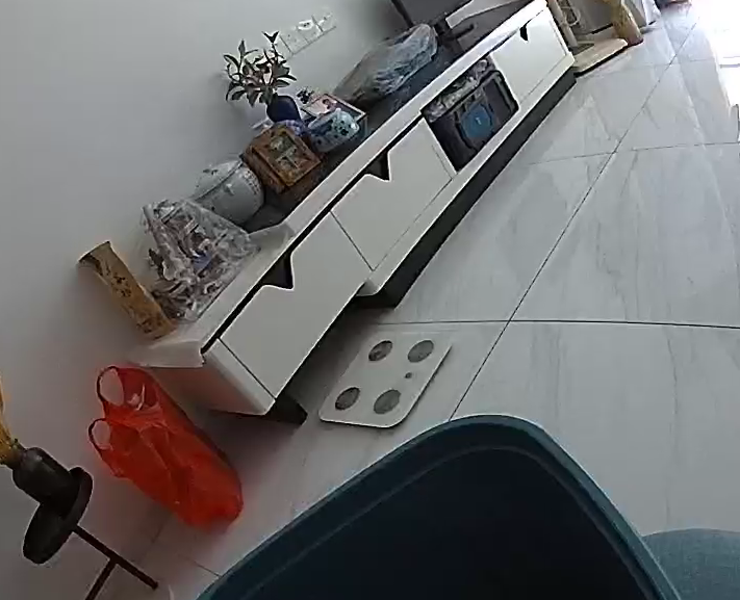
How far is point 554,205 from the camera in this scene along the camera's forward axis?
5.805 feet

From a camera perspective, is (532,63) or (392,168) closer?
(392,168)

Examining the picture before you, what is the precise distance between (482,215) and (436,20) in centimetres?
96.2

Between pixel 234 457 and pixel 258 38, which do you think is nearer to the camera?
pixel 234 457

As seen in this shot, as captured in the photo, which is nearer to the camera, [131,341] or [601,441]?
[601,441]

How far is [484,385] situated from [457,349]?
0.535 ft

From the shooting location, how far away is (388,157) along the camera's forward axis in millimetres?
1775

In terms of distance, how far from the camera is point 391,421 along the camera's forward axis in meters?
1.37

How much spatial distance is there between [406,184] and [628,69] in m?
1.29

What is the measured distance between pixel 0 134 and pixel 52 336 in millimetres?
551

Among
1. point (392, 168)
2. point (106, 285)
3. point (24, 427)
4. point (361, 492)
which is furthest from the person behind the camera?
point (392, 168)

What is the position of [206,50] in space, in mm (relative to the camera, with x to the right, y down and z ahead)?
(-498, -783, 1804)

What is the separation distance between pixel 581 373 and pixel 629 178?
0.79 m

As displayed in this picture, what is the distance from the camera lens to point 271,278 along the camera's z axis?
4.992ft

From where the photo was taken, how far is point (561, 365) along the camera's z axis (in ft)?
4.05

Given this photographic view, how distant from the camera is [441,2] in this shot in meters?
2.37

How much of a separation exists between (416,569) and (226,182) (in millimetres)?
1537

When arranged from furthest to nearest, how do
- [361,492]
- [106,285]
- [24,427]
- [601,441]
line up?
1. [106,285]
2. [24,427]
3. [601,441]
4. [361,492]

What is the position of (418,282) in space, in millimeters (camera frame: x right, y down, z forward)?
(135, -50, 1799)

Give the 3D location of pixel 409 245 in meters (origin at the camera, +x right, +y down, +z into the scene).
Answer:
(0.108, -0.155, 1.812)

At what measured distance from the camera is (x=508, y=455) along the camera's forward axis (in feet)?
0.77

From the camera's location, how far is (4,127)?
1.41m

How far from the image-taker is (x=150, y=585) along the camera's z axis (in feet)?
4.65
